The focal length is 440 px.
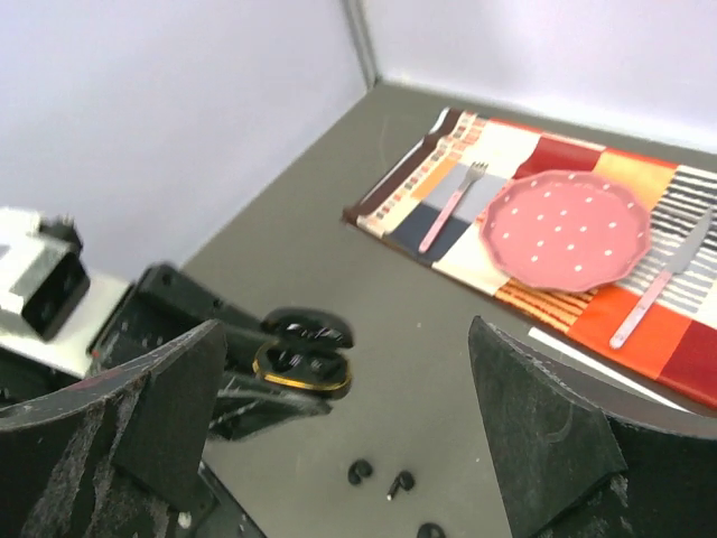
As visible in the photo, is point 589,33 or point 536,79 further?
point 536,79

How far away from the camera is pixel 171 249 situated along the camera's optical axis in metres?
0.77

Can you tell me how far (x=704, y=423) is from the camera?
0.234 feet

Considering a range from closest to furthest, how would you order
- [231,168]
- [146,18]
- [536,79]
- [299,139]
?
[146,18]
[536,79]
[231,168]
[299,139]

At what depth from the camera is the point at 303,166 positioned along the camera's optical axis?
0.80 meters

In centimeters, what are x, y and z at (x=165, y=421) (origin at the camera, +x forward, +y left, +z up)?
(10.0, 4.5, -3.4)

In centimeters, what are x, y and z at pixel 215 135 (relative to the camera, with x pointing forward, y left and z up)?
(74.0, 24.1, 23.3)

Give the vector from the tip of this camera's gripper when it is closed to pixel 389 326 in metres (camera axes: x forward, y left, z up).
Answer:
(0.407, -0.043, -0.048)

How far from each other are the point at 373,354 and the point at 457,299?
126 mm

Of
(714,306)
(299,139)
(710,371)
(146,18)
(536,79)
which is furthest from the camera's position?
(299,139)

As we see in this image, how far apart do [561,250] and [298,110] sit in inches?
21.80

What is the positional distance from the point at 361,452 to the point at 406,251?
27.1 cm

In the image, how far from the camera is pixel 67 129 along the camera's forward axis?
0.58 metres

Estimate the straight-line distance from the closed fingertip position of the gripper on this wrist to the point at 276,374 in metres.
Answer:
0.10

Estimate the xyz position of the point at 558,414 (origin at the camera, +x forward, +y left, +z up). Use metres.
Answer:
(0.086, -0.039, -0.028)

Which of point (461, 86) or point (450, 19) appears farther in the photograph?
point (461, 86)

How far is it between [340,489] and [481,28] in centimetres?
70.3

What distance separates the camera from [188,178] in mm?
737

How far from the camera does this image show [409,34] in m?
0.81

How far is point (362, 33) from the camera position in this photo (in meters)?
0.86

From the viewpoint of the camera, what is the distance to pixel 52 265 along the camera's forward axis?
0.20 meters

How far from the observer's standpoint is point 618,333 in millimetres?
461

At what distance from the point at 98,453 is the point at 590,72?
0.76 m

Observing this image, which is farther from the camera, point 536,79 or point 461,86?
point 461,86

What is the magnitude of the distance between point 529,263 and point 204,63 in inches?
22.34

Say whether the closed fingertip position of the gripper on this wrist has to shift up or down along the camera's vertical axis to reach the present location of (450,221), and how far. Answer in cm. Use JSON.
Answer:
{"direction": "up", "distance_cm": 9.3}

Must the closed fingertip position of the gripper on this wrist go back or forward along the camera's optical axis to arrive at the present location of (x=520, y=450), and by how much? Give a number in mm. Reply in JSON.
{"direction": "back", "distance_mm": 45}
